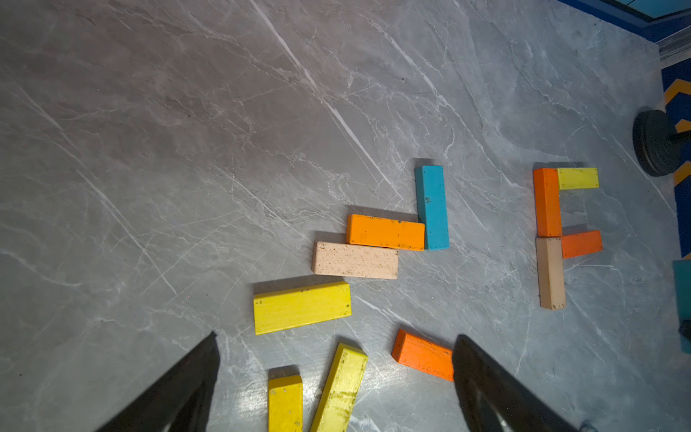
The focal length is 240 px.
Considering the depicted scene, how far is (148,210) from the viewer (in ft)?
0.660

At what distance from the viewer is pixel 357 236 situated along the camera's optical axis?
24.1cm

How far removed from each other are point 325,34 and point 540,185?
33.9 centimetres

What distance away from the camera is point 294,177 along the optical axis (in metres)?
0.240

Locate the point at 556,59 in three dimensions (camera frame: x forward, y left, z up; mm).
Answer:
(383, -346, 227)

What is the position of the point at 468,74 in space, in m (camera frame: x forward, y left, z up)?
(0.322, -0.173, 0.172)

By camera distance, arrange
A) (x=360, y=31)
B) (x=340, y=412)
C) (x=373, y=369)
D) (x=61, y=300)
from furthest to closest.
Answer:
(x=360, y=31) > (x=373, y=369) > (x=340, y=412) > (x=61, y=300)

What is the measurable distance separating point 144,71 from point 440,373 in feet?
1.282

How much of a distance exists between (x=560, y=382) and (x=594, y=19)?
56.1cm

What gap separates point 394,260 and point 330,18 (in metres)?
0.256

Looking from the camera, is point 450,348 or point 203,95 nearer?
point 203,95

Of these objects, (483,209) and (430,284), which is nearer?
(430,284)

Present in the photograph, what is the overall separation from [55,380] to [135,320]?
2.29 inches

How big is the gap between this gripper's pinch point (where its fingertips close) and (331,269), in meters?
0.135

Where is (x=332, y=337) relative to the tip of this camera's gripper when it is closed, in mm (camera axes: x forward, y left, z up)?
(144, 6, -65)

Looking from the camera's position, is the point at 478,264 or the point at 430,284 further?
the point at 478,264

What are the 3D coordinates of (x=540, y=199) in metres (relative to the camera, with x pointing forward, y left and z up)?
(0.336, -0.282, 0.017)

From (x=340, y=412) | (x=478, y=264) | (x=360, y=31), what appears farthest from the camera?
(x=478, y=264)

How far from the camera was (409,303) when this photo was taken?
0.268 meters

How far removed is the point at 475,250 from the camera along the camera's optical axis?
30.3cm

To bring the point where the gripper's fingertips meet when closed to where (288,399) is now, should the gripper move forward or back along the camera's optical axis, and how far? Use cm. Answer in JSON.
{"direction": "forward", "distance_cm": 11.4}

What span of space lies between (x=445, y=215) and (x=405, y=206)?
47 mm

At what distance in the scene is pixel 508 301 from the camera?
0.313 m

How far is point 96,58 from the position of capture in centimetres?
19.8

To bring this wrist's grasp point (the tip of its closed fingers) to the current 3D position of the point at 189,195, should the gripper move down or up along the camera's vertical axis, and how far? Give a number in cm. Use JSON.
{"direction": "up", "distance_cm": 6.4}

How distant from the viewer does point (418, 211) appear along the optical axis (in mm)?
280

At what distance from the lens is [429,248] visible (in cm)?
26.6
